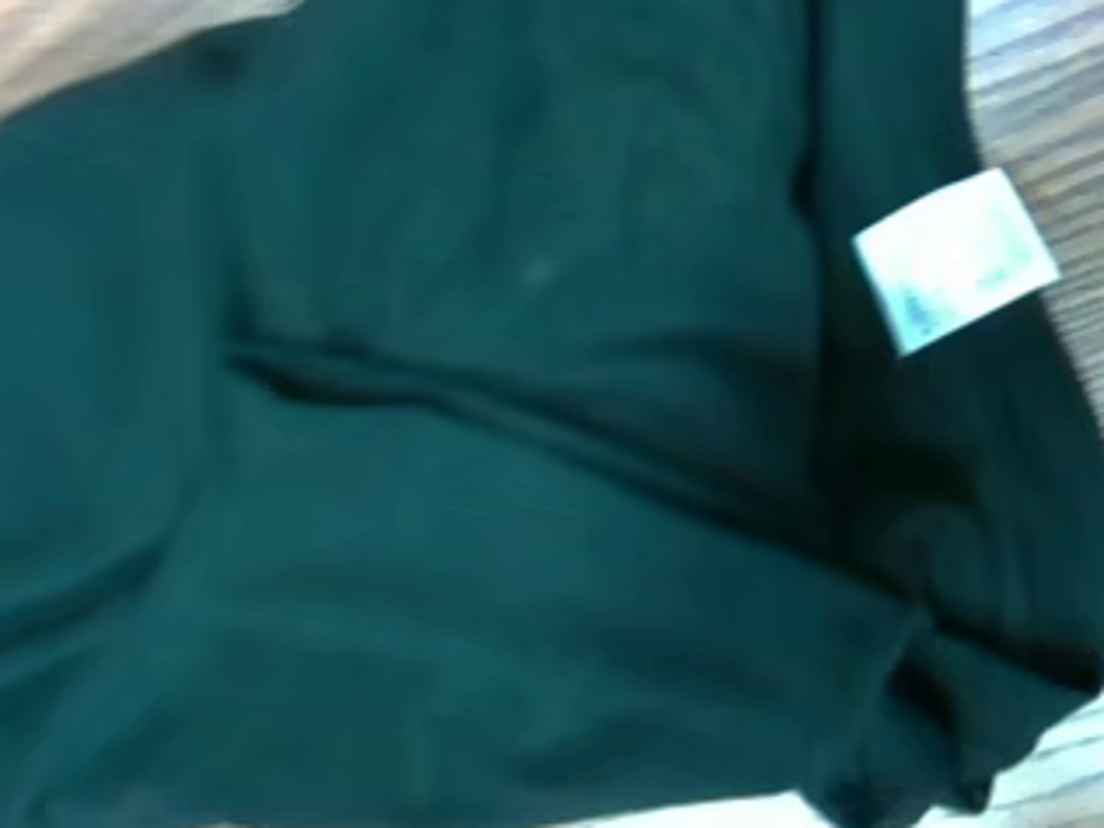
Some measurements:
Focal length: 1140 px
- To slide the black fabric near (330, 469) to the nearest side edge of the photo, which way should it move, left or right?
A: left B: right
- A
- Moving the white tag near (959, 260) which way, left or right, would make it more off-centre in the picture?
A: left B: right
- B
